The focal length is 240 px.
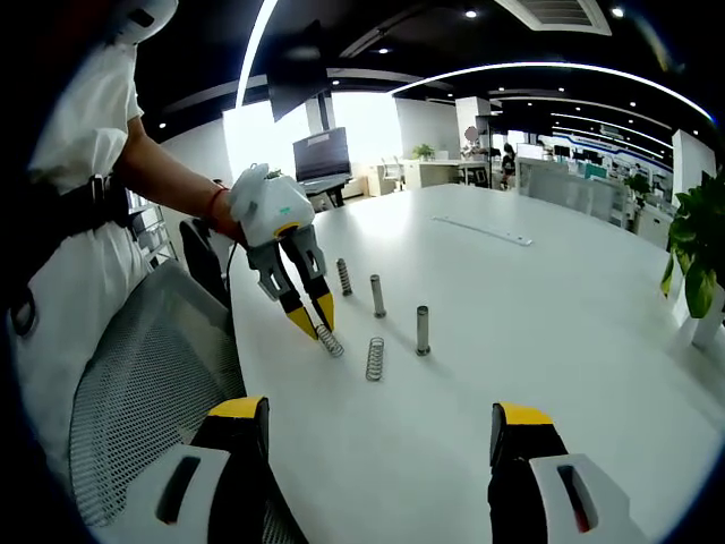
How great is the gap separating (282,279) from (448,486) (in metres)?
0.259

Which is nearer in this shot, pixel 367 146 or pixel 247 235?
pixel 247 235

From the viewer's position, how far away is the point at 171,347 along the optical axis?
217 mm

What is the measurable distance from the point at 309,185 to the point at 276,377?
99.0 centimetres

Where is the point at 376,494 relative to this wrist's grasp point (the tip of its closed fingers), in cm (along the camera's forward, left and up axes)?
(0.8, 0.1, -9.3)

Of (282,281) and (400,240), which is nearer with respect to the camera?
(282,281)

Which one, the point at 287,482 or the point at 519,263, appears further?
the point at 519,263

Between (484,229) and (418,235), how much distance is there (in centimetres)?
17.6

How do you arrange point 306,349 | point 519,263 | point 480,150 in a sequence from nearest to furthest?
point 306,349
point 519,263
point 480,150

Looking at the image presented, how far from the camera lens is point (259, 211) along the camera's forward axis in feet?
0.633

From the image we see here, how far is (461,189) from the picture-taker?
104.8 cm

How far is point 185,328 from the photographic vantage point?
0.269 meters

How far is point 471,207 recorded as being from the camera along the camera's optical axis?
0.740 m

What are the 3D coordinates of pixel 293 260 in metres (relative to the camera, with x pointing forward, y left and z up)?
(0.285, 0.098, 0.038)

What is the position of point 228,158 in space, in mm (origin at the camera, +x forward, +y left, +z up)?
(3107, 2474, 2267)

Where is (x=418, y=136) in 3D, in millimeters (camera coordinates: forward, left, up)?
(4666, -1053, 3557)

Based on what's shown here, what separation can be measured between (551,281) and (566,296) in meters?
0.046

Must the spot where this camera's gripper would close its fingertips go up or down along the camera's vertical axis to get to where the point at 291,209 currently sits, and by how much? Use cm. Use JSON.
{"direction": "up", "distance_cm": 13.6}

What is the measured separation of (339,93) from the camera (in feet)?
11.665

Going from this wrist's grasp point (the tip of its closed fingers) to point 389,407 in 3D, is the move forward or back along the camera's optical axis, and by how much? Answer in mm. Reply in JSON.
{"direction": "forward", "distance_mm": 78}

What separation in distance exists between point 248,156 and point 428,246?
4232 mm

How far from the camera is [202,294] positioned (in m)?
0.342

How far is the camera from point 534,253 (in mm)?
420

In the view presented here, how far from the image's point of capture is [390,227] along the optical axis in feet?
2.089

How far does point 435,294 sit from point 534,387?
19.6 centimetres

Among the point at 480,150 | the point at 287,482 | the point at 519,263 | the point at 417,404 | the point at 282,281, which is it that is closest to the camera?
the point at 287,482

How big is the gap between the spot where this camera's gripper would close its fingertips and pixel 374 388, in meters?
0.106
